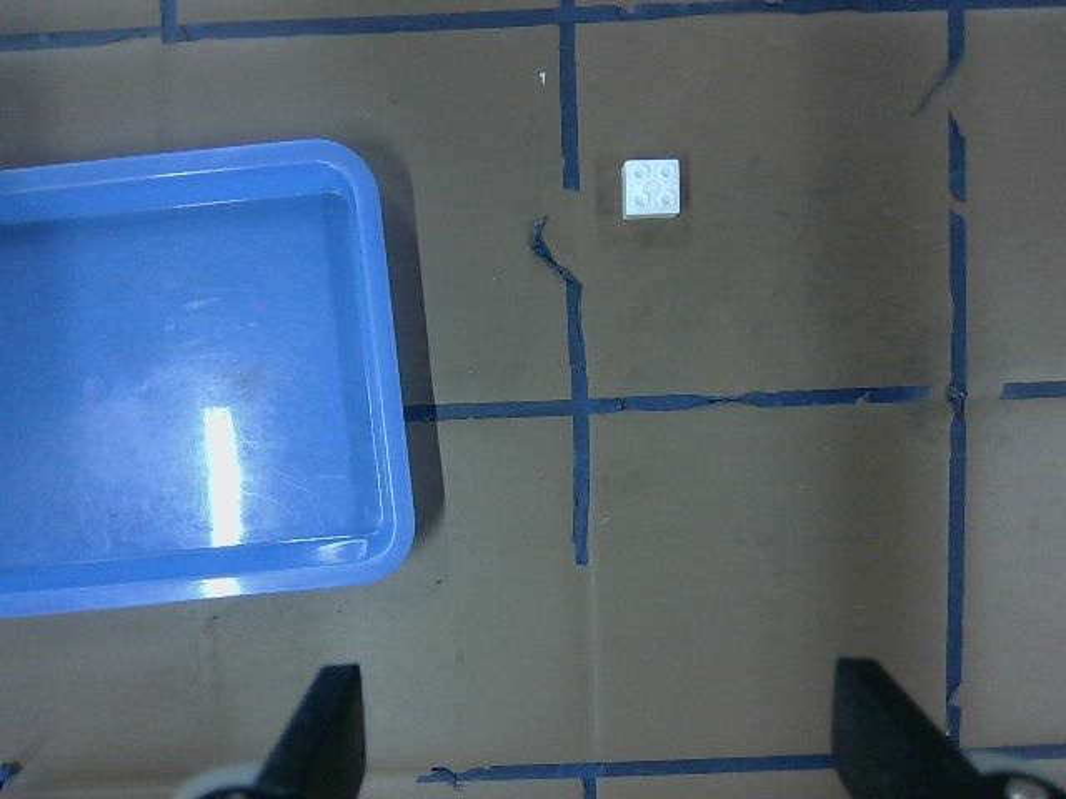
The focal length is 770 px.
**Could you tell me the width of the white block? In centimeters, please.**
3.2 centimetres

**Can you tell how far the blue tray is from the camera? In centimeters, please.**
48.7 centimetres

